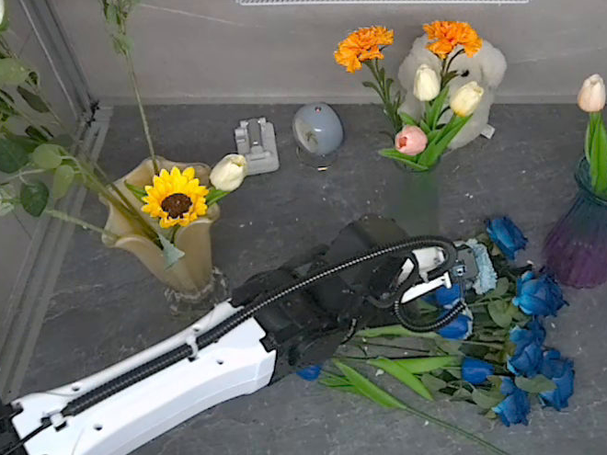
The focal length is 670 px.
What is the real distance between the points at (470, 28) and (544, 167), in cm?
40.3
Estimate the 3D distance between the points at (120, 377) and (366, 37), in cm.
48.6
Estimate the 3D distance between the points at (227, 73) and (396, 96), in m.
0.46
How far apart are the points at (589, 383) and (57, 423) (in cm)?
69.4
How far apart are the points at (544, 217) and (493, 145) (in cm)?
16.5
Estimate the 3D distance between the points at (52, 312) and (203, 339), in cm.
57.9
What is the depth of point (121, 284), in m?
1.00
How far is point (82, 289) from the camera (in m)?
1.00
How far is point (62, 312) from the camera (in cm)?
97.3
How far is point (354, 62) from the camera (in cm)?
82.0
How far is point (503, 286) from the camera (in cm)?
91.6
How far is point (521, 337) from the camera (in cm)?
84.1
